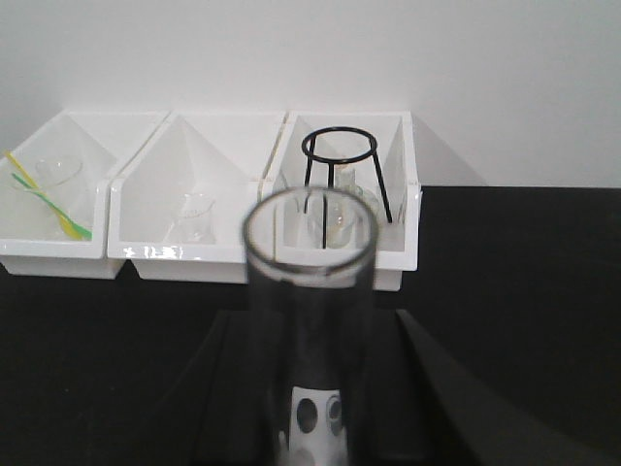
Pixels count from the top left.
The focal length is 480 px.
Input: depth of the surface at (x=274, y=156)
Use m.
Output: It's 0.534 metres away.
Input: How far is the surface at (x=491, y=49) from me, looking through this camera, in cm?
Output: 55.5 centimetres or so.
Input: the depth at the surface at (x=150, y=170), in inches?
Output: It's 22.0 inches away.
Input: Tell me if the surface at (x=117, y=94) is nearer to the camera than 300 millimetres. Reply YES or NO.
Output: NO
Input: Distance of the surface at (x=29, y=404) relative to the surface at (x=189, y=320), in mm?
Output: Straight line: 150 millimetres.
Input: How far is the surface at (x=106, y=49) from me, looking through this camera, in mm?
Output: Maybe 607 millimetres.
